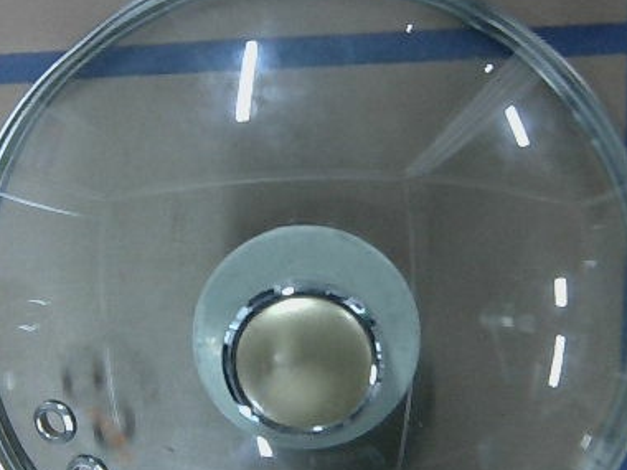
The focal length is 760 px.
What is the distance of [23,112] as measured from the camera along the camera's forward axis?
0.252 metres

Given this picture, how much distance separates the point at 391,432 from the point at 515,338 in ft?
0.179

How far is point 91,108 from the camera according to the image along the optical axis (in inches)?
10.09

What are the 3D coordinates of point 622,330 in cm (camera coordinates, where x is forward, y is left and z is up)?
(26.6, -10.6, -3.3)

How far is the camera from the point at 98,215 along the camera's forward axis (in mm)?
261

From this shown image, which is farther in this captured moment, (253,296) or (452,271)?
(452,271)

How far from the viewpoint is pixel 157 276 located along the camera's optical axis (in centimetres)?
26.4

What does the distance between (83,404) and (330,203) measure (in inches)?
4.52

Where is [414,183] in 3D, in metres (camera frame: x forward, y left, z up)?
(0.260, -0.034, 0.017)

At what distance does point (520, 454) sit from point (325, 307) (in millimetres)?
115

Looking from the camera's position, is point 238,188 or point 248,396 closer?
point 248,396

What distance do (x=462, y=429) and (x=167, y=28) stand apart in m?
0.171

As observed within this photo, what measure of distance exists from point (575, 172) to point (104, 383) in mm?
178

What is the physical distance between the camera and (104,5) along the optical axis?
254 millimetres

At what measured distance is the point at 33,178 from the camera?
0.848ft

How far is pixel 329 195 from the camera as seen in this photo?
260 mm

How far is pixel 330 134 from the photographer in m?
0.258

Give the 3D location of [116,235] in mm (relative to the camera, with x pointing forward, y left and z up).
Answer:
(262, 68, 0)

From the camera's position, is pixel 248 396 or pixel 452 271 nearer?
pixel 248 396

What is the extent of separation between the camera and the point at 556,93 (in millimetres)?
255

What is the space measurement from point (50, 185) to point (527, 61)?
0.539ft
